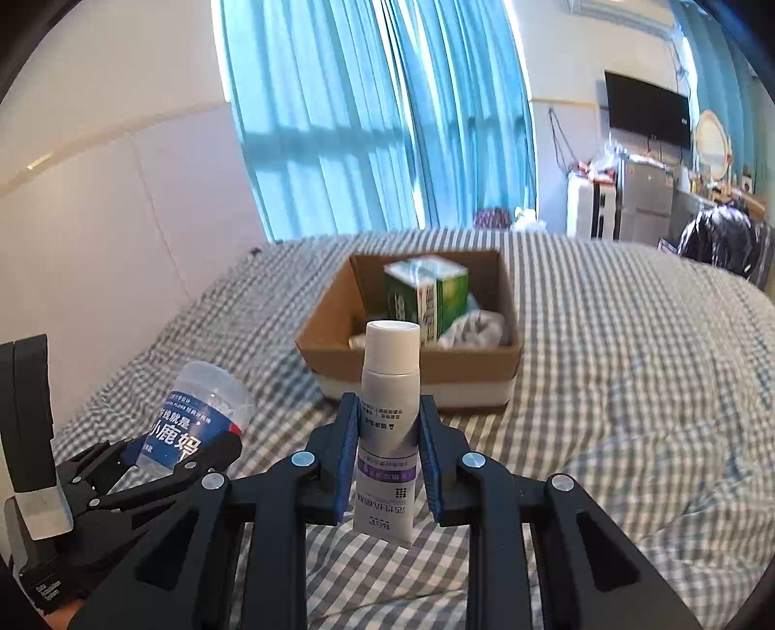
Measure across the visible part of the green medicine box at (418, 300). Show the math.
True span: about 9.9 cm
Edge pixels: (388, 303), (467, 296)
Span in pixels = sqrt((467 - 388)^2 + (303 - 296)^2) = 79 px
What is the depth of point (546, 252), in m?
0.51
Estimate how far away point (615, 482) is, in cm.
19.4
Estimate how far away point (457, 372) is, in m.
0.27
